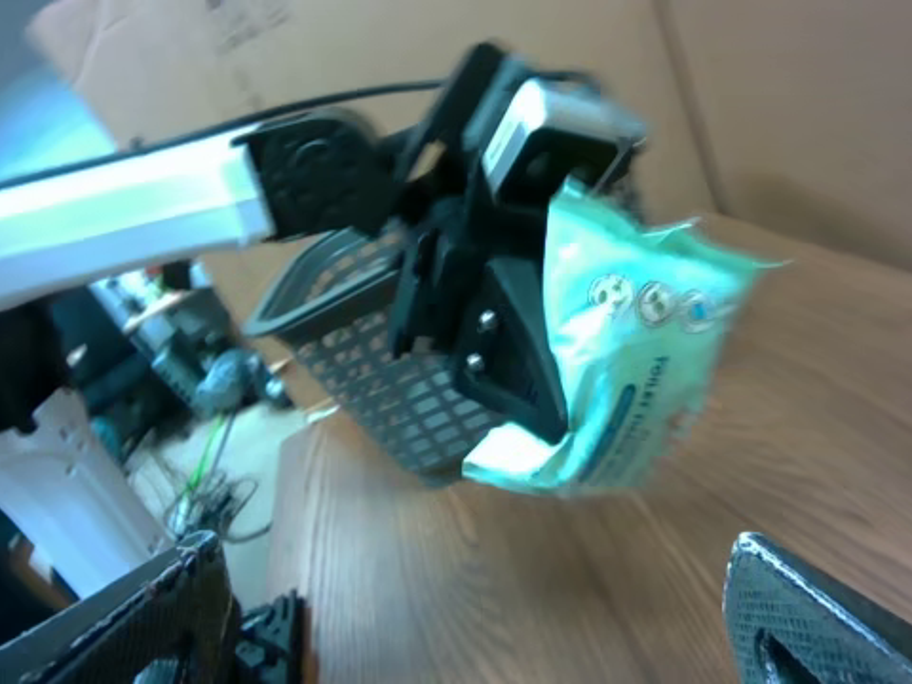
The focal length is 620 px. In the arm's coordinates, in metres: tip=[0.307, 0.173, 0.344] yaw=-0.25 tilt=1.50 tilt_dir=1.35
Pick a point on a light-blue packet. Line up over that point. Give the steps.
Light-blue packet: at (645, 291)
Spot straight below the gripper: below the image
Error right in the image ≈ 0.047 m
Error up in the image ≈ 0.096 m
Image right, in the arm's axes = (cos(yaw), sin(yaw)) = (cos(-0.25), sin(-0.25)) = (0.969, -0.247)
Image up, in the arm's axes = (-sin(yaw), cos(yaw)) = (0.247, 0.969)
Move = error right * image right + error up * image up = 0.047 * (0.969, -0.247) + 0.096 * (0.247, 0.969) = (0.069, 0.081) m
Target = tip + move = (0.307, 0.173) + (0.069, 0.081) = (0.376, 0.254) m
Distance to move = sqrt(0.069^2 + 0.081^2) = 0.106 m
Already lined up (within 0.02 m)? 0.106 >= 0.02, so no
